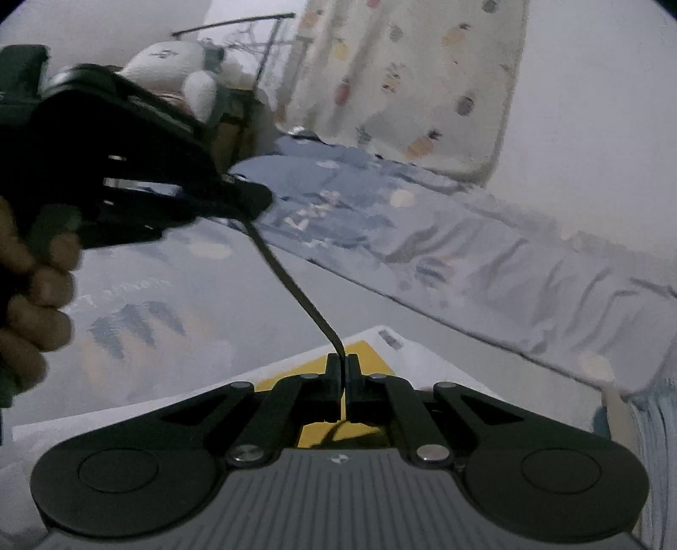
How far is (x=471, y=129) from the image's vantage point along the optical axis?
3.633 ft

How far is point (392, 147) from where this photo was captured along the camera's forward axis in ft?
4.20

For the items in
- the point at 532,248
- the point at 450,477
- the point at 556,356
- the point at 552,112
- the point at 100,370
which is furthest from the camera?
the point at 552,112

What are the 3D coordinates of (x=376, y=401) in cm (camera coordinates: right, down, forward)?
(1.1, 3.4, 9.0)

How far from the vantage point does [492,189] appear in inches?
44.83

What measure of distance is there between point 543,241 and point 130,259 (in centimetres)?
101.3

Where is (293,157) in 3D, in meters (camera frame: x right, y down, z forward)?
(-0.185, -0.530, 1.220)

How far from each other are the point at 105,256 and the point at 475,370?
60.2cm

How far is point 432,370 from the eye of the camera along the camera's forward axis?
361 mm

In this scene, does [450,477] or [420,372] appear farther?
[420,372]

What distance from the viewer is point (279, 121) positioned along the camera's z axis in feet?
4.78

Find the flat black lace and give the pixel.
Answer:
[296,288]

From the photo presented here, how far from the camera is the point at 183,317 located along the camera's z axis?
0.34m

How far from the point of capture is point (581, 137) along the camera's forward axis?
0.90 m

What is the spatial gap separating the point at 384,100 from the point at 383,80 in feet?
0.34

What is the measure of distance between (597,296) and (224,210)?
0.84 metres

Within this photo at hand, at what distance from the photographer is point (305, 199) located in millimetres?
969

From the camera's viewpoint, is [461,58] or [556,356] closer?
[556,356]
